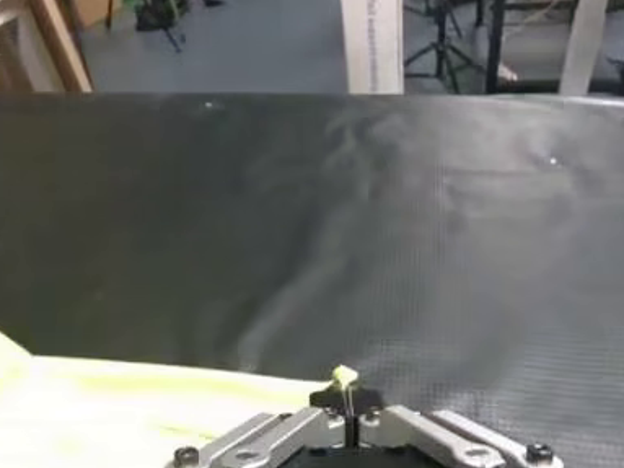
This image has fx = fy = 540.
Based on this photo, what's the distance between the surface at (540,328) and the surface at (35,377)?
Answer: 235 millimetres.
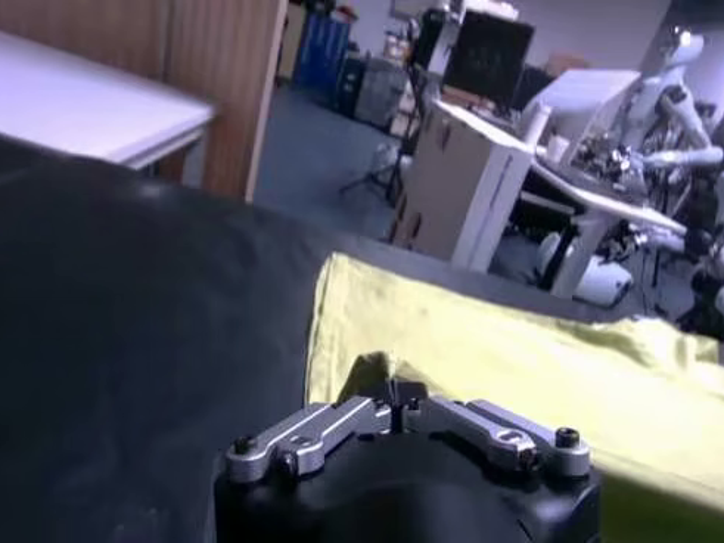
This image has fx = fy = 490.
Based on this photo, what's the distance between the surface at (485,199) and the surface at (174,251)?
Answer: 921 millimetres.
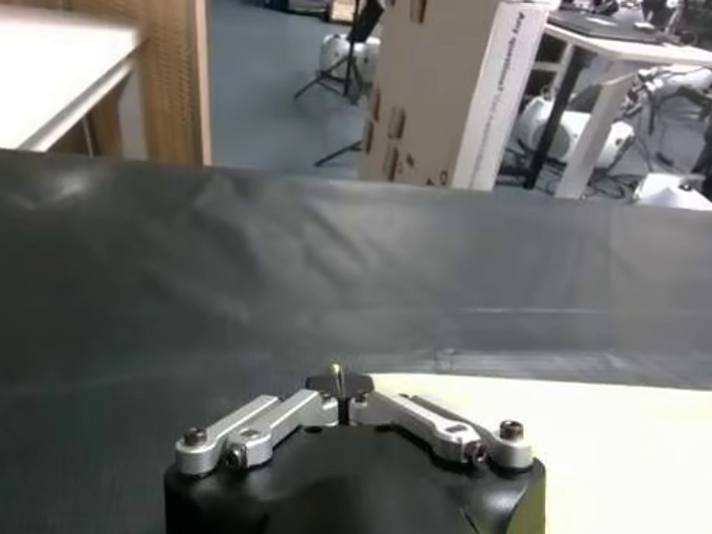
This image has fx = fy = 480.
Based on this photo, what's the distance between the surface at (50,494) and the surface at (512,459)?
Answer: 164 millimetres.
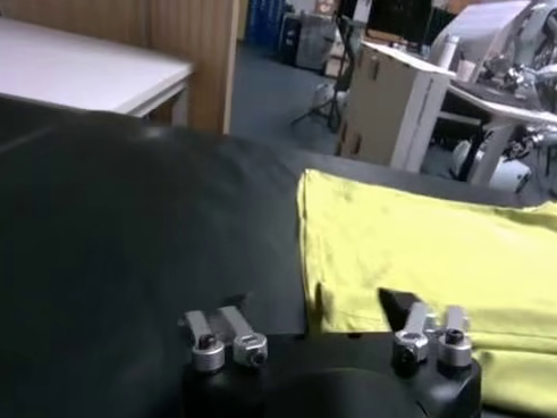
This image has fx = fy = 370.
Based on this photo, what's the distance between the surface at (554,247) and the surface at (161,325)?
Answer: 456 millimetres.
